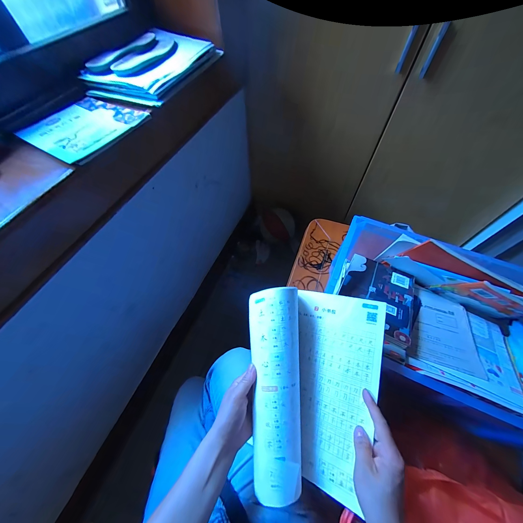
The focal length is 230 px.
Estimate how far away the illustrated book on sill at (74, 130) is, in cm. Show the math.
Endpoints: (15, 134), (150, 115)
Actual span ≈ 28.5 cm
Apparent span = sqrt((150 - 15)^2 + (134 - 115)^2) = 136 px
Depth = focal length * actual span / apparent span = 230 * 28.5 / 136 = 48.2 cm
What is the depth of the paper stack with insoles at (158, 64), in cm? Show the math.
Endpoints: (90, 95), (207, 40)
Actual span ≈ 33.0 cm
Apparent span = sqrt((207 - 90)^2 + (95 - 40)^2) = 129 px
Depth = focal length * actual span / apparent span = 230 * 33.0 / 129 = 58.8 cm
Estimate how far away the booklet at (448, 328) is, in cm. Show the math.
Endpoints: (408, 351), (487, 376)
Actual span ≈ 17.9 cm
Apparent span = sqrt((487 - 408)^2 + (376 - 351)^2) = 83 px
Depth = focal length * actual span / apparent span = 230 * 17.9 / 83 = 49.6 cm
